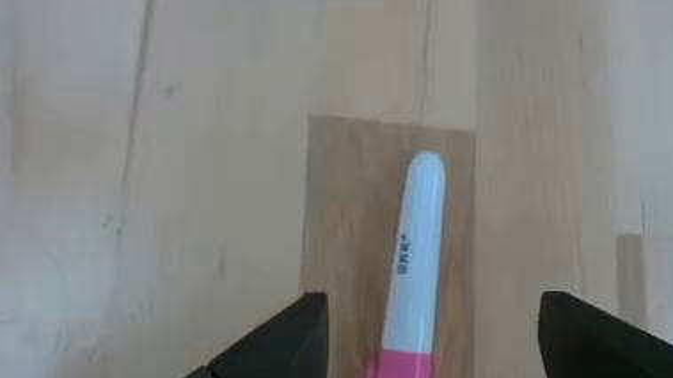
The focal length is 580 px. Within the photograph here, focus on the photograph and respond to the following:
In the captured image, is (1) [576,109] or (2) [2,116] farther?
(1) [576,109]

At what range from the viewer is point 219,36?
0.508 feet

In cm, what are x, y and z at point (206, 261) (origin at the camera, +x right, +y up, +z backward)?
(-3.1, -1.8, -14.3)

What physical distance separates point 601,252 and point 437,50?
74mm

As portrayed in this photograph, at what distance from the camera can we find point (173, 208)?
14.4 centimetres

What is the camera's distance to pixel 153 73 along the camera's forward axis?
150 mm

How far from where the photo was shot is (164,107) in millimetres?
149

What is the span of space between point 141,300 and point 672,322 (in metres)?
0.145

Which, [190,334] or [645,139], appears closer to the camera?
[190,334]

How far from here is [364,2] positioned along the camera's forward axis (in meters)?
0.163

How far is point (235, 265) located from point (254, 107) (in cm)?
4.1

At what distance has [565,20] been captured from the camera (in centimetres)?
17.2

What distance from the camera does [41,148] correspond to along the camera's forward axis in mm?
143

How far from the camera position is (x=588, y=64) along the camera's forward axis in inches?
6.69

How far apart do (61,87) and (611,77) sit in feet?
0.500

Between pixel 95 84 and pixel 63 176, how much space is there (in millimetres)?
24

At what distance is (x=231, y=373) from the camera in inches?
2.84

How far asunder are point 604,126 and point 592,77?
16 millimetres

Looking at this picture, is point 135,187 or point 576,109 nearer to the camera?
point 135,187

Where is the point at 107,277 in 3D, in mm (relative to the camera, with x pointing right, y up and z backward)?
(-53, -21, -139)

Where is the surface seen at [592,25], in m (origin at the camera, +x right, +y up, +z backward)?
(0.079, 0.050, -0.173)
